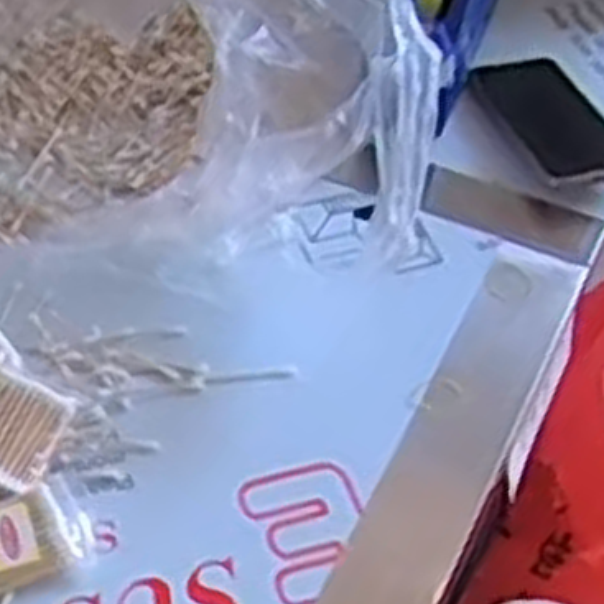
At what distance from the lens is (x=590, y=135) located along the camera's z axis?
0.997 metres

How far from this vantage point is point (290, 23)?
915 millimetres

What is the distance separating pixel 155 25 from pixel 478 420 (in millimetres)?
437

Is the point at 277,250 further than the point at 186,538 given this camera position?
Yes

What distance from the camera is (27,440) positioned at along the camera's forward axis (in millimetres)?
799

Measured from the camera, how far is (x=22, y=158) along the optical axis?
0.971 m

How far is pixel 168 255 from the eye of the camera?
2.852 ft

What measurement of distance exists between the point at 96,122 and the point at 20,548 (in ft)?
1.268

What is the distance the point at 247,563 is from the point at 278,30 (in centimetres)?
38.3

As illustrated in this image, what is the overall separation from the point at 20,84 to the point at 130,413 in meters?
0.332

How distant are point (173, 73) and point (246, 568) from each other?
0.439 m

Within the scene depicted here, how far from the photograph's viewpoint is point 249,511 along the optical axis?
0.788 meters

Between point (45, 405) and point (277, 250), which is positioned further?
point (277, 250)

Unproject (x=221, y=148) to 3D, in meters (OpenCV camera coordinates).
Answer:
(-0.057, -0.108, 0.916)

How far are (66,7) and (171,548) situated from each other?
51.0 cm

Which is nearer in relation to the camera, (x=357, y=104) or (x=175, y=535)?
(x=175, y=535)

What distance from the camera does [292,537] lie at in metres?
0.778

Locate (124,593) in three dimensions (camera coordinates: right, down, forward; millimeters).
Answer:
(-102, 167, 742)

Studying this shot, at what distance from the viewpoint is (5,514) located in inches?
29.29

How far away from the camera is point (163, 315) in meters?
0.868

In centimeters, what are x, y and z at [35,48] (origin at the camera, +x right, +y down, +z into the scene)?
(-21.7, -20.6, 104.2)
